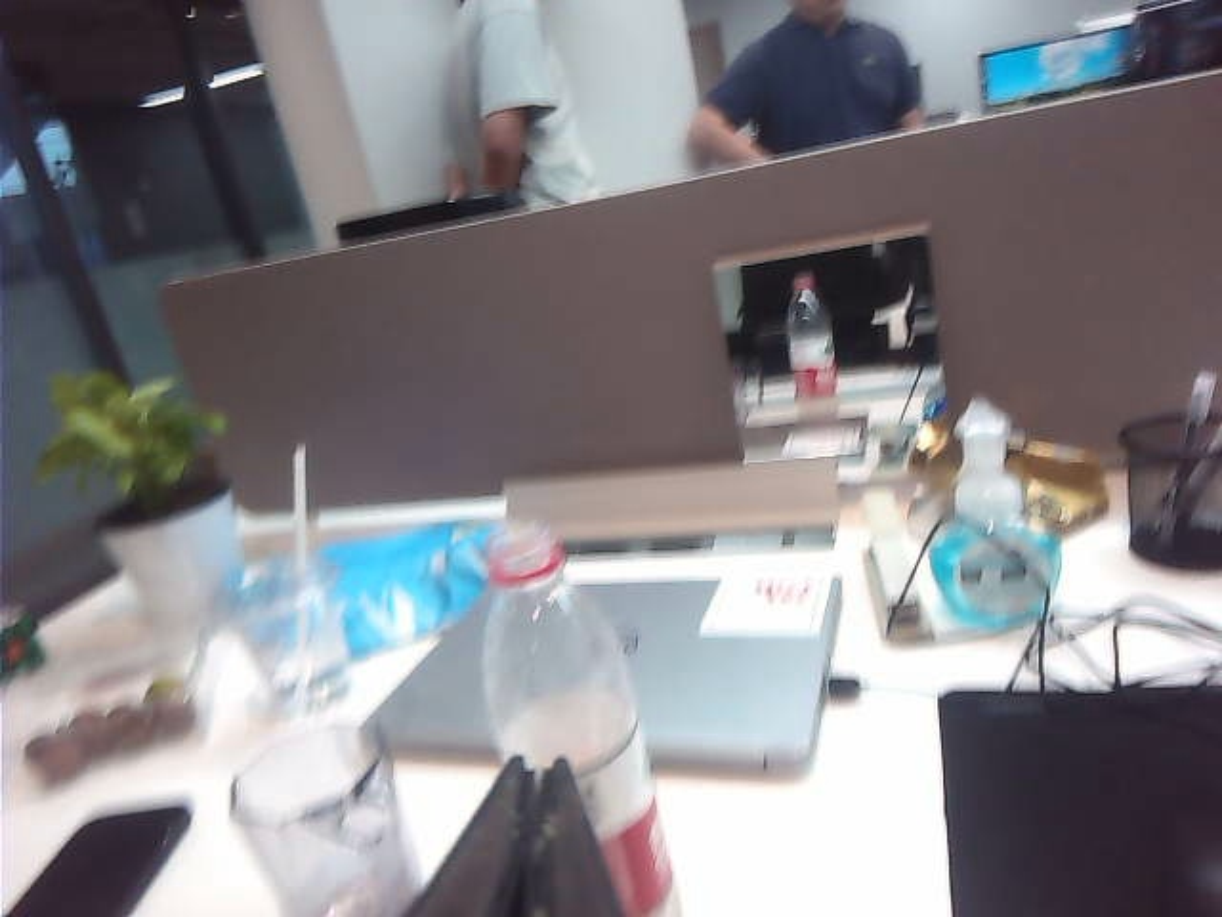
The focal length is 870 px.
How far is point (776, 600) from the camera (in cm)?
67.2
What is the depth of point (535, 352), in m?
0.933
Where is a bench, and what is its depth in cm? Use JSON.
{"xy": [841, 824], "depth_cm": 47.4}
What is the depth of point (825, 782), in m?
0.505
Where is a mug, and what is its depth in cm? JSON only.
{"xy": [327, 824], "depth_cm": 40.8}
